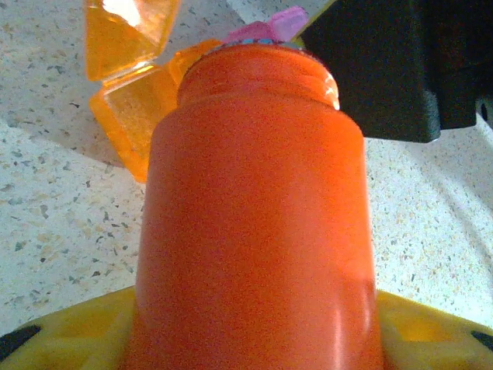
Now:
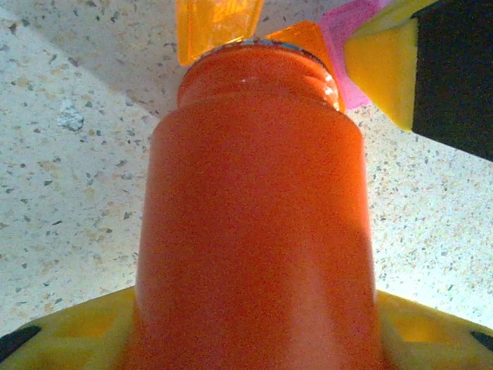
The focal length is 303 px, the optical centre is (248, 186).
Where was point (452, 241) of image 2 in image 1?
[396, 228]
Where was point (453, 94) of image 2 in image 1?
moved
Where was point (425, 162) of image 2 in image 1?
hidden
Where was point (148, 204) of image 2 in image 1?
on the gripper
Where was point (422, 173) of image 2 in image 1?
hidden
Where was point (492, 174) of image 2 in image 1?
[409, 160]
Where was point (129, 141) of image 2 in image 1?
[15, 163]
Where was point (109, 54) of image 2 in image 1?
out of view
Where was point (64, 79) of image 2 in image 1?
out of view
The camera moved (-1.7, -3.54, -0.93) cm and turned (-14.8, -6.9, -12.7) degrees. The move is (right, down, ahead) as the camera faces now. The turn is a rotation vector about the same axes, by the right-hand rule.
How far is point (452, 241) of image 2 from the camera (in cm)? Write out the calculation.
Match in image 1: (396, 228)
Lens distortion: small
Without the rotation = (396, 228) rotated by (14.8, 6.9, 12.7) degrees = (436, 187)
Parallax in y = 187 - 241 = -54 px
Pixels from centre = 187 - 186 = 1 px
Depth = (focal length * move down - pixels from centre * move ahead) / parallax = (303 * (-3.54) - 1 * (-0.93)) / (-54) = (-1072.62 - (-0.93)) / (-54) = -1071.69 / (-54) = 19.8 cm
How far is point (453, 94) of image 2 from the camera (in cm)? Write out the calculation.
Match in image 1: it moved, so can't triangulate
Depth by eye: about 8.6 cm
